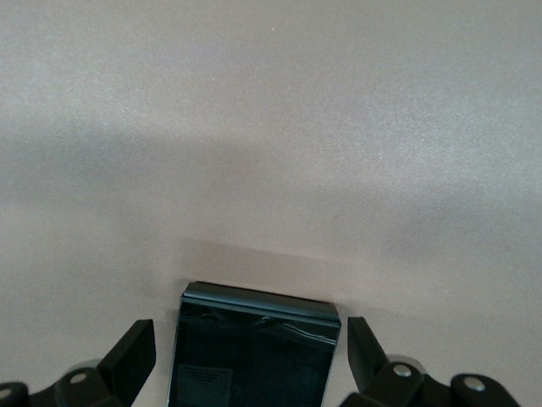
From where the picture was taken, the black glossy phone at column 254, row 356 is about 14.5cm away.
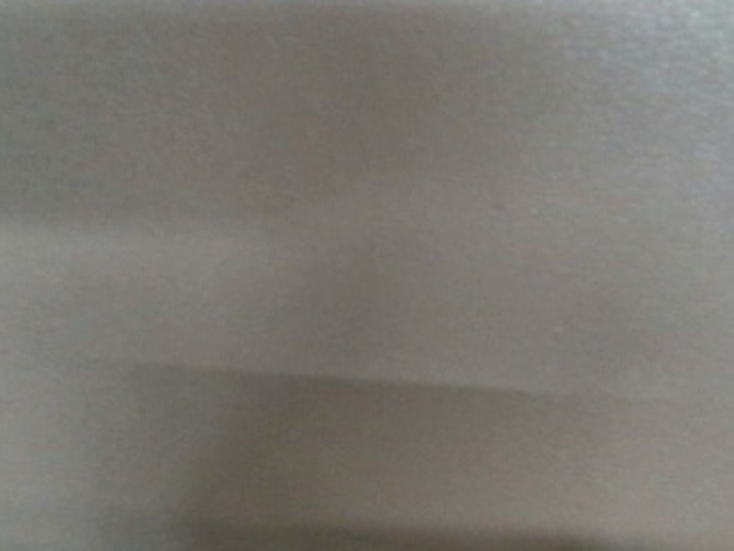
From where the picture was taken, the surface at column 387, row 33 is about 13.0cm away.
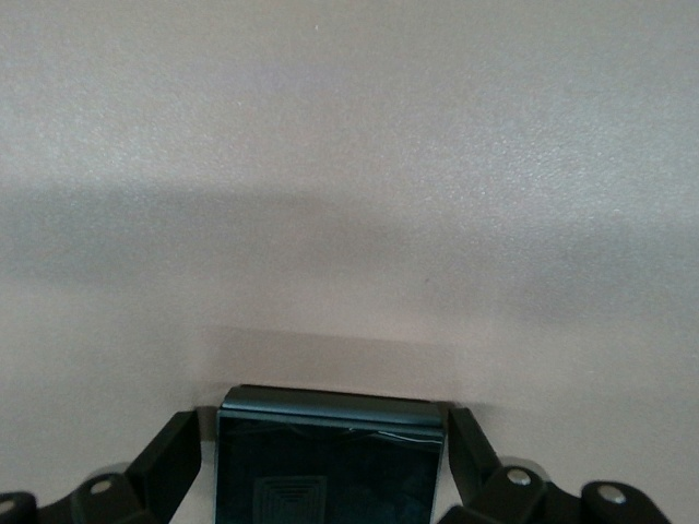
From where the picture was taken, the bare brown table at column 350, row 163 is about 13.5cm away.
